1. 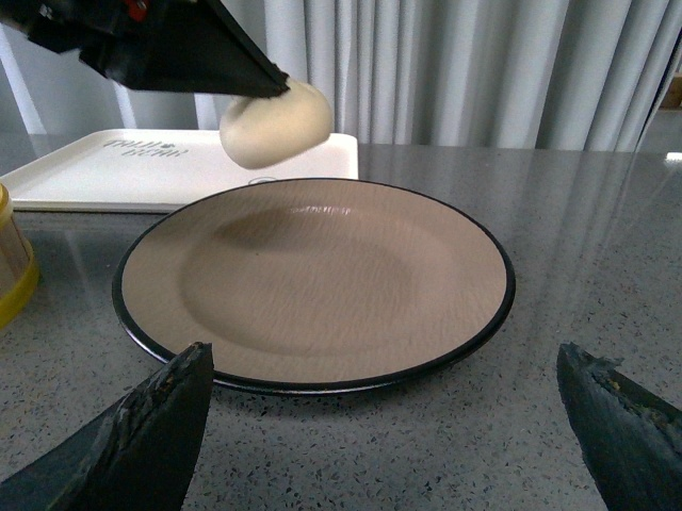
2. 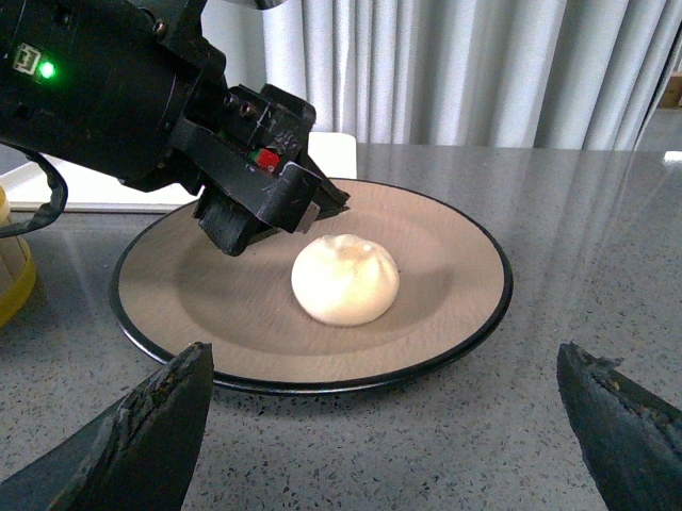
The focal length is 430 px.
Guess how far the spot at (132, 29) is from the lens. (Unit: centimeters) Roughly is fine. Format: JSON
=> {"answer_cm": 14}
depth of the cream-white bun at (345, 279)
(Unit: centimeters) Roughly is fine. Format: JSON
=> {"answer_cm": 21}
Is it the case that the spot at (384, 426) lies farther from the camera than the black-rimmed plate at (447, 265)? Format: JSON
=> {"answer": false}
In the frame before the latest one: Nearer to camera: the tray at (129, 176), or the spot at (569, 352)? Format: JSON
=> {"answer": "spot at (569, 352)"}
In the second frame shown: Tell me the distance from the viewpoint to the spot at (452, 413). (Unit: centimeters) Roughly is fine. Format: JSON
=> {"answer_cm": 21}
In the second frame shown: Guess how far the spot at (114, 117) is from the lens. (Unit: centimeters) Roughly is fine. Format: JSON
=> {"answer_cm": 15}
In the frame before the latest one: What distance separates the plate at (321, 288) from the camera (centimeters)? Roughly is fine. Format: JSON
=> {"answer_cm": 27}
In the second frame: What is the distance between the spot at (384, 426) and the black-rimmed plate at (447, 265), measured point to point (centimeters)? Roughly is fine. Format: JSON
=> {"answer_cm": 11}
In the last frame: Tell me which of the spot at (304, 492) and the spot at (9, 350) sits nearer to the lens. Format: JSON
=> {"answer": "spot at (304, 492)"}
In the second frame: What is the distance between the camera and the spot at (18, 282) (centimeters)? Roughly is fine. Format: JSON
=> {"answer_cm": 28}
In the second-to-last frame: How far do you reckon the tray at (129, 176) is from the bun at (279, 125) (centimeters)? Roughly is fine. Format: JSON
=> {"answer_cm": 34}
